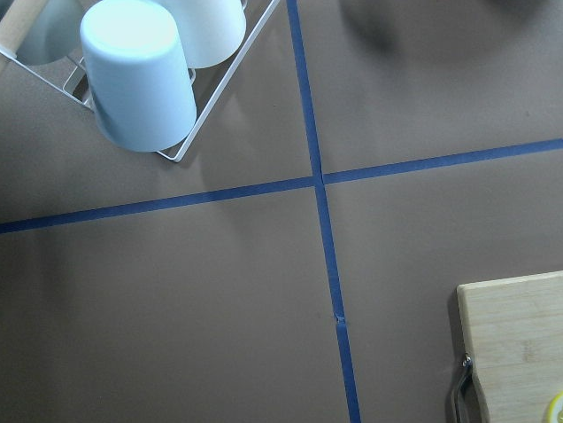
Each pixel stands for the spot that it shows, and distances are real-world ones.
Question: What is the distance between point <396, 278> and point <503, 195>, measured point to point?
Answer: I get 5.0 inches.

Question: Can you tell how far point <503, 195> is from the camera?
Answer: Somewhere near 15.3 inches.

Question: Need depth of point <472, 176> from the camera.
Answer: 15.4 inches, roughly.

Question: How far away from the viewer does point <511, 260> sit?
Answer: I'd say 15.2 inches.

Question: distance camera point <408, 59>
Answer: Around 15.8 inches.

